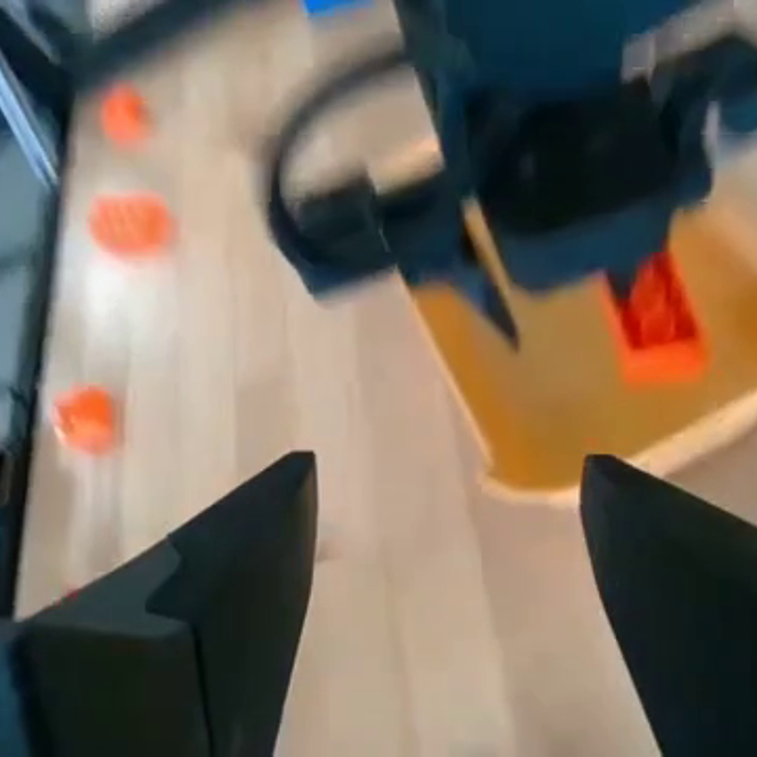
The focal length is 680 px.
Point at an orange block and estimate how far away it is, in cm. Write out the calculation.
Position in the image: (83, 408)
Opposite edges: (86, 387), (86, 451)
Size in pixels = 451 − 387 = 64 px
True size ≈ 4.7 cm
Depth = focal length × true size ÷ size in pixels = 680 × 4.7 ÷ 64 = 49.9 cm
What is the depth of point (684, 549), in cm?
7.4
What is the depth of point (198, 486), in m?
0.44
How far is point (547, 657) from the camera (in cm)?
30.9
